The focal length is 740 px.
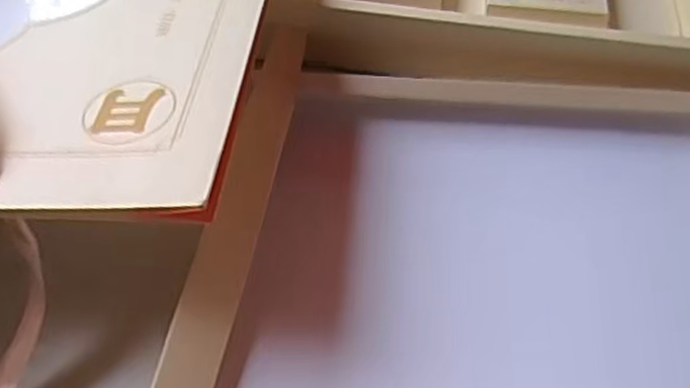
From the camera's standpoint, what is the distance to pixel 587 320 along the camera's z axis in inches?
16.30

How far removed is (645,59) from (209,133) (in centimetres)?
30.8

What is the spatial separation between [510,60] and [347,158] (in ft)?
0.459

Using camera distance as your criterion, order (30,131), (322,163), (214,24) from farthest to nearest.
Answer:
(322,163) > (214,24) > (30,131)

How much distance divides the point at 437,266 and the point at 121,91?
0.661 feet

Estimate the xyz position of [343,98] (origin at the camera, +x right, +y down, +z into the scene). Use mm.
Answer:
(-1, -64, 492)

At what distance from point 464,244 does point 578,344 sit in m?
0.089

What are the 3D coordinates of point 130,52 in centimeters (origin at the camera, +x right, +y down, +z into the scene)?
(-11.4, -7.6, 40.2)

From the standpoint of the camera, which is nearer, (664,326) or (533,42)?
(664,326)

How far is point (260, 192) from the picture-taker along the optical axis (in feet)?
1.421

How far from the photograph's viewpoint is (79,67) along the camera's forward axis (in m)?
0.396

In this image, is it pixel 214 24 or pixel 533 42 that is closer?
pixel 214 24

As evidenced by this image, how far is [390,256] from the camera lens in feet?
1.451

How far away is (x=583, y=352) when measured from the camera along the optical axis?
1.328 feet

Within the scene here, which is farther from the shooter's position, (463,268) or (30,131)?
(463,268)

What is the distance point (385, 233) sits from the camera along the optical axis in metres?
0.450

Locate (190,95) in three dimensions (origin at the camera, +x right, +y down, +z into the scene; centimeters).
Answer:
(-7.5, -4.9, 37.1)

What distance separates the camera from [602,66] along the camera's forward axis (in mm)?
495

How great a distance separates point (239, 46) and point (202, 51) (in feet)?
0.064

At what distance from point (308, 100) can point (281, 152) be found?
1.77 inches

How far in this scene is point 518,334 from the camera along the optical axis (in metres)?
0.420

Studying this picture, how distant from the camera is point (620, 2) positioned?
53.2 cm

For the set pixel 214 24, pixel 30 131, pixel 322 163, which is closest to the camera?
pixel 30 131
